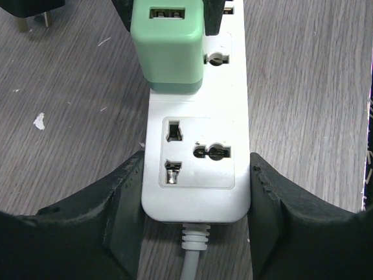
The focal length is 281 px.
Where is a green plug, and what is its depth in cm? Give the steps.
Pixel: (169, 41)
Edges: (130, 27), (204, 27)
Size in pixels = 204 − 130 = 74 px
Physical size ≈ 2.6 cm
Depth = focal length × physical size / size in pixels = 281 × 2.6 / 74 = 9.9 cm
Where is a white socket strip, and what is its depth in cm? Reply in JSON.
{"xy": [196, 156], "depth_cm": 12.9}
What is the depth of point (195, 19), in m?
0.098
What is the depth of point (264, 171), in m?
0.113
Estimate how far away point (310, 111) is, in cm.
17.1
